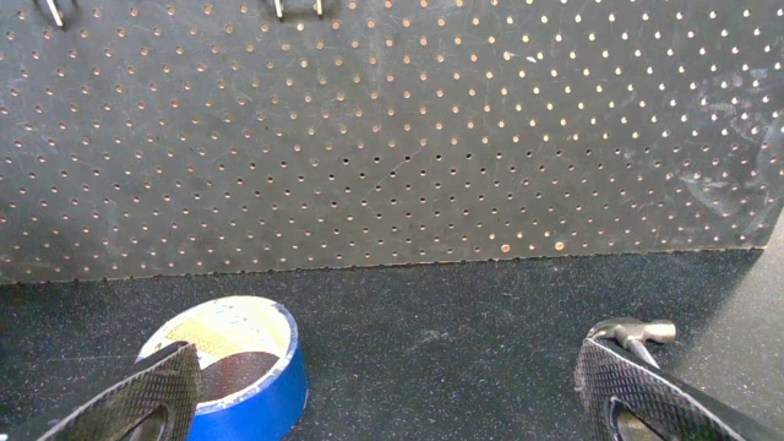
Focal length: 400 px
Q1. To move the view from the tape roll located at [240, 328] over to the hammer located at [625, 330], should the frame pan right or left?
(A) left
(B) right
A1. (B)

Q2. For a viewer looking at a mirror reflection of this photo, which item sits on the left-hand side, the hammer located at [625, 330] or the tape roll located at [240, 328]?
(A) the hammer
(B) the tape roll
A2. (A)

